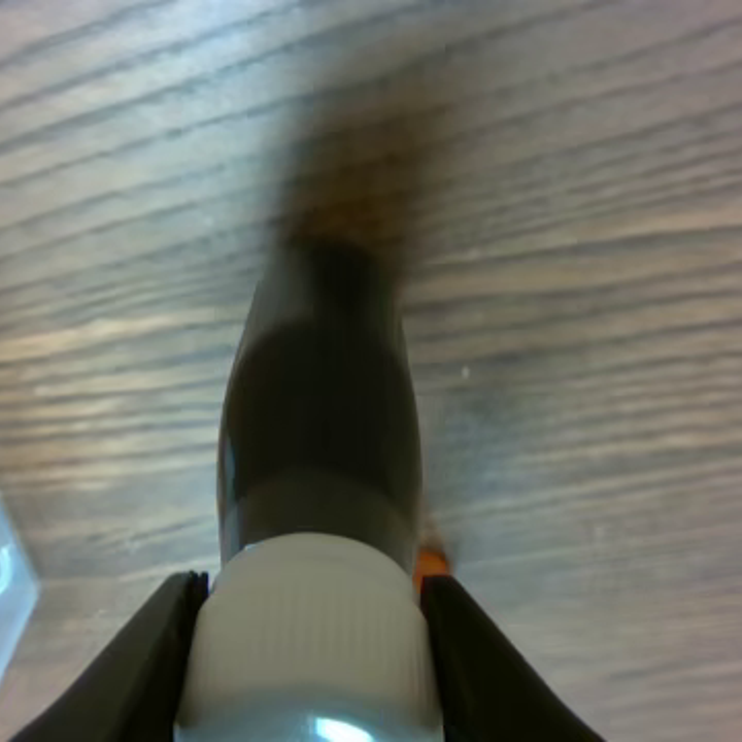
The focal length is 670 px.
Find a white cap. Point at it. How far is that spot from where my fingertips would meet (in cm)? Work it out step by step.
Where the fingertips would meet: at (305, 614), depth ≈ 9.5 cm
White cap: at (310, 658), depth ≈ 6.9 cm
Forward = object depth - fingertip depth = 6.9 - 9.5 = -2.6 cm
Right of the fingertips ≈ 0.0 cm
Down from the fingertips ≈ -0.5 cm
Total distance = √(forward² + right² + down²) = √((-2.6)² + 0.0² + (-0.5)²) = 2.6 cm
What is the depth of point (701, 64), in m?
0.149
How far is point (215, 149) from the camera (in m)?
0.163
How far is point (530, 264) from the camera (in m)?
0.172
